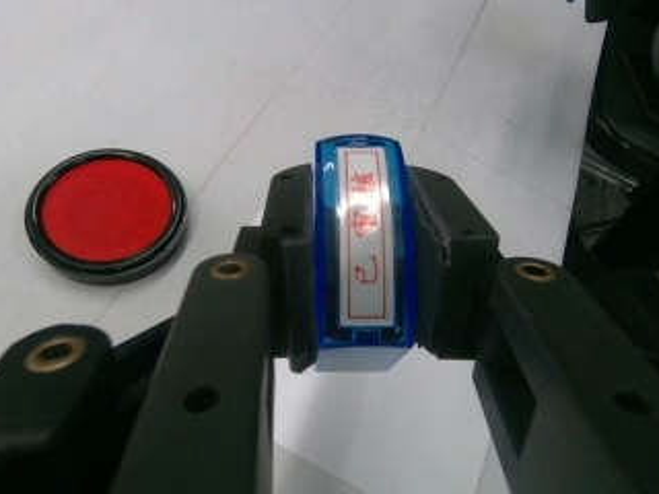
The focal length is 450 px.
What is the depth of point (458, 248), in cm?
8.4
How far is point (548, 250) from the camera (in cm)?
26.5
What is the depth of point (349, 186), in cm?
10.4
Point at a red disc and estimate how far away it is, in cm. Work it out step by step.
Position in the image: (108, 204)
Edge pixels: (42, 210), (171, 210)
Apparent span = 171 - 42 = 129 px
Actual span ≈ 5.6 cm
Distance from the camera = focal length × actual span / apparent span = 450 × 5.6 / 129 = 19.5 cm
